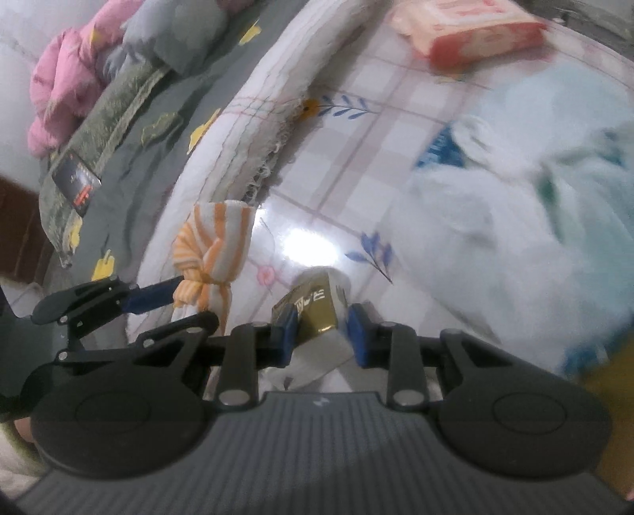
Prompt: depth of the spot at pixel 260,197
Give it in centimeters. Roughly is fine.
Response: 32 cm

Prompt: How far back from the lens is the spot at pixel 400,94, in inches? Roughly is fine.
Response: 12 in

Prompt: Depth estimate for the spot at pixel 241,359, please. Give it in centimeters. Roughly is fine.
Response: 7 cm

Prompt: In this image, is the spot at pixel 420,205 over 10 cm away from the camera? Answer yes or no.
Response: yes

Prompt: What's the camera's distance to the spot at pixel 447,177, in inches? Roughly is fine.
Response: 7 in

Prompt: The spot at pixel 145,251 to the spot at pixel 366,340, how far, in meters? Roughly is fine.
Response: 0.28 m

